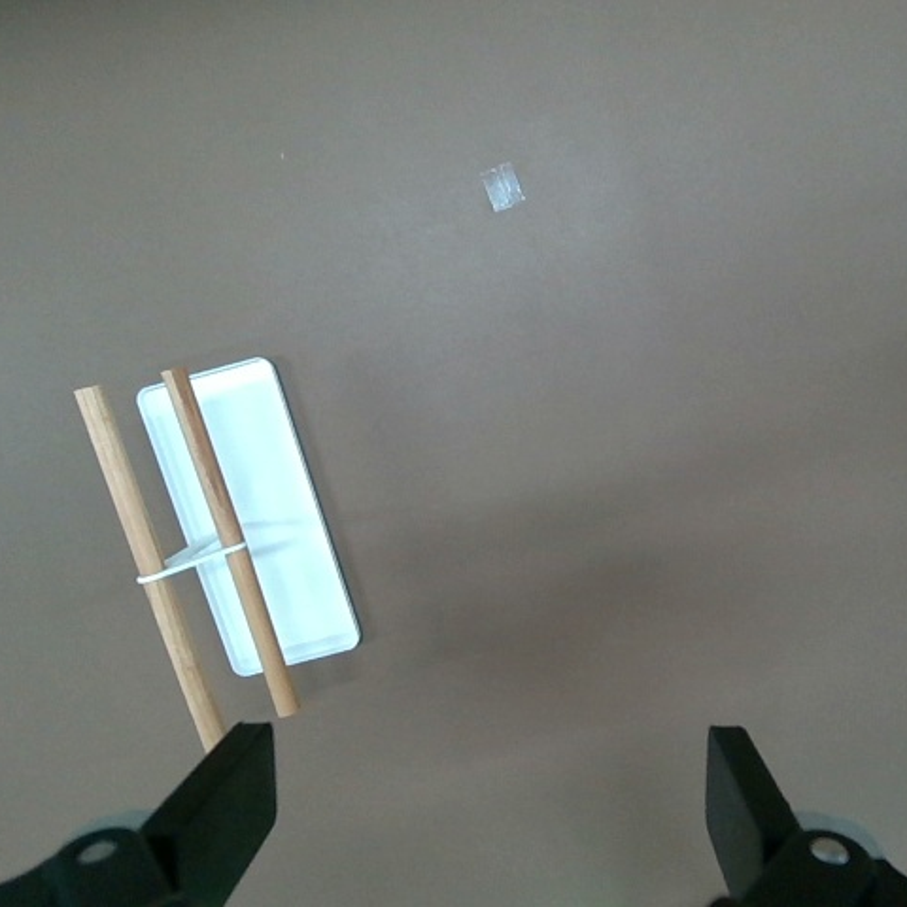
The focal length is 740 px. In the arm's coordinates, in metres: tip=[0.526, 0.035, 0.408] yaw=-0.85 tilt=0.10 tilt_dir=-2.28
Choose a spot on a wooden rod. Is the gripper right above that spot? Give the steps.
Wooden rod: pixel (91, 397)
Going straight down, the gripper lands at: (520, 441)
Offset right in the image ≈ -0.249 m
Offset up in the image ≈ 0.053 m
Image right, in the arm's axes = (cos(yaw), sin(yaw)) = (cos(-0.85), sin(-0.85)) = (0.660, -0.751)
Image up, in the arm's axes = (-sin(yaw), cos(yaw)) = (0.751, 0.660)
Move = offset right × image right + offset up × image up = -0.249 × (0.660, -0.751) + 0.053 × (0.751, 0.660) = (-0.125, 0.222) m
New position = tip + move = (0.526, 0.035) + (-0.125, 0.222) = (0.401, 0.257) m
Length of the move = √((-0.125)² + 0.222²) = 0.255 m
Lined up (within 0.02 m)? 0.255 ≥ 0.02, so no
